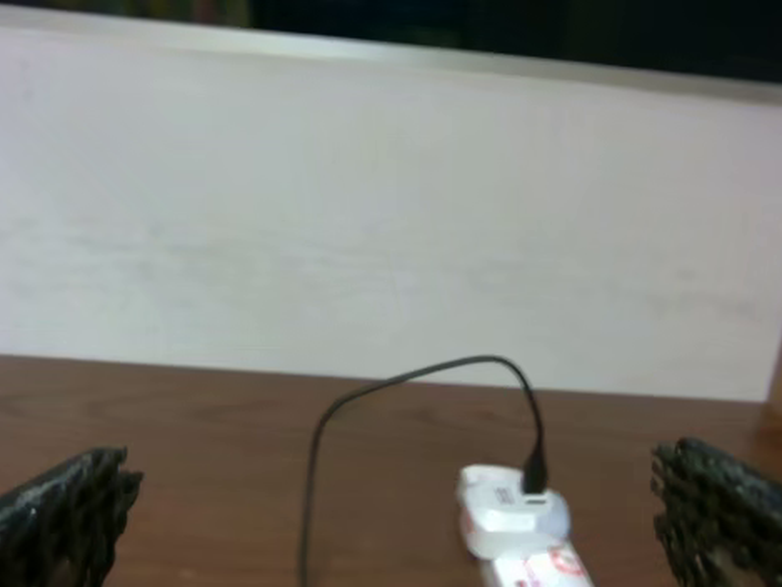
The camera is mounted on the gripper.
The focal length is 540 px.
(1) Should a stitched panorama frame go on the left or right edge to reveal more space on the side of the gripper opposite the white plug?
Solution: left
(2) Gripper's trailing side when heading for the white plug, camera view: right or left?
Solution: left
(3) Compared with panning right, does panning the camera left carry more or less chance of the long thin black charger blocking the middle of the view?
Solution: less
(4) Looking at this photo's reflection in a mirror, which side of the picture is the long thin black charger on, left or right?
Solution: left
